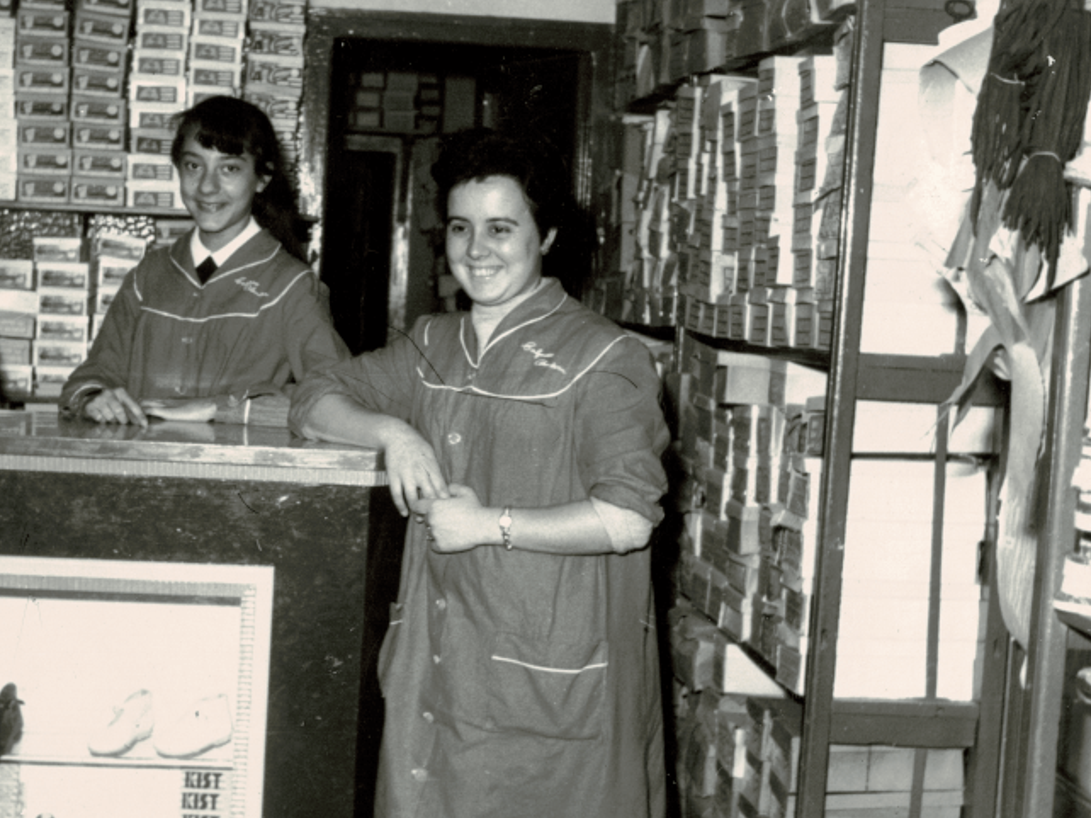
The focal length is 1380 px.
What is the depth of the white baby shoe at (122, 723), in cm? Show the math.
Edge pixels: (89, 751), (153, 699)
Real size parallel to the image plane ≈ 14.6 cm
Size in the image = √((153 − 89)² + (751 − 699)²) = 82 px
Depth = focal length × real size ÷ size in the image = 1380 × 14.6 ÷ 82 = 245.7 cm
